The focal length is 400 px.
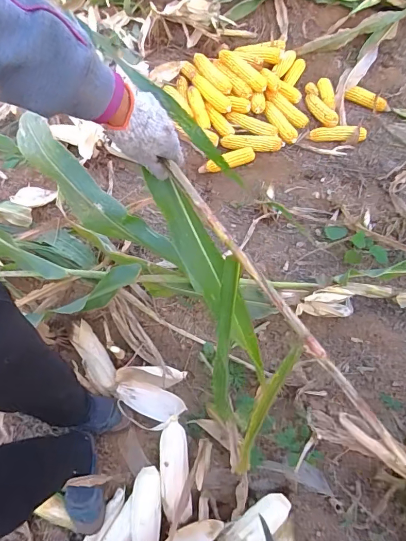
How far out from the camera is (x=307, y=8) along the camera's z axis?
1.713 m

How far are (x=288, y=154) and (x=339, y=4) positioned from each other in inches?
29.61

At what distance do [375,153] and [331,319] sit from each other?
0.704 metres

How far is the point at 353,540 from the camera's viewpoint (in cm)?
97.9

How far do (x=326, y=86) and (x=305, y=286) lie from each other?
93.6 cm

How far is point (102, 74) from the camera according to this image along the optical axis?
1.304 ft

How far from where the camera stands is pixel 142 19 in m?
1.746

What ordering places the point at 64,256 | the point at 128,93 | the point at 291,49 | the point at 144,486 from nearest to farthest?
the point at 128,93 → the point at 144,486 → the point at 64,256 → the point at 291,49

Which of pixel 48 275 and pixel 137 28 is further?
pixel 137 28

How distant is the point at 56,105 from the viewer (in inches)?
15.80

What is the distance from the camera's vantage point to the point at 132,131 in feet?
1.456

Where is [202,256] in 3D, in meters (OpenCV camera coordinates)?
(0.000, -0.022, 0.592)

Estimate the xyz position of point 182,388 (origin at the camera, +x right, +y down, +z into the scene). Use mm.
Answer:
(-59, 341, 1183)

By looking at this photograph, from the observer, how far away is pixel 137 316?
3.886 ft

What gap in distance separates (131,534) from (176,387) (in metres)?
0.363

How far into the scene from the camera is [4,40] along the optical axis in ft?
1.088

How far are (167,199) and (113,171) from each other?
0.987 m

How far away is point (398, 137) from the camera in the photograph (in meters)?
1.533

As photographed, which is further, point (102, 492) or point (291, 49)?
point (291, 49)

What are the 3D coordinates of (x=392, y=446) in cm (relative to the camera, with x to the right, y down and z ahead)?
(25.6, 23.7, 54.9)

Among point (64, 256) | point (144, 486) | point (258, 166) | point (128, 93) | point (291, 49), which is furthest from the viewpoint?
point (291, 49)

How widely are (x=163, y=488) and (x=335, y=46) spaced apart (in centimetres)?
170.8

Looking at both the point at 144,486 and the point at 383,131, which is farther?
the point at 383,131
